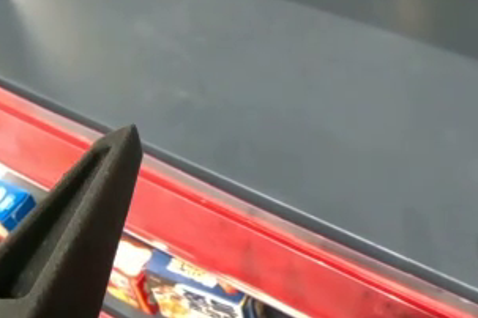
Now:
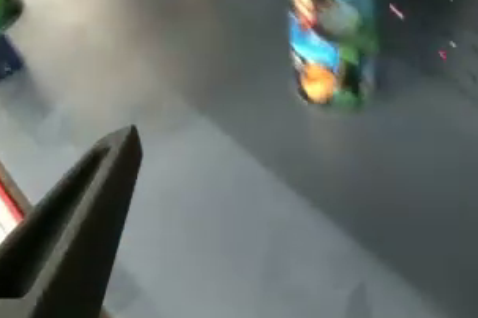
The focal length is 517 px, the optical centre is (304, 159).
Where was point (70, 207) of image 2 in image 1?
on the gripper
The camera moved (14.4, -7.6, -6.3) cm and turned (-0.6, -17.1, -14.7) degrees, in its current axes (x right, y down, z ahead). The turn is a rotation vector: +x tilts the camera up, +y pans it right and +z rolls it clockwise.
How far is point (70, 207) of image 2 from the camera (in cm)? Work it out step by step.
In image 1: it moves with the camera, so can't triangulate
Depth by eye ≈ 9.4 cm
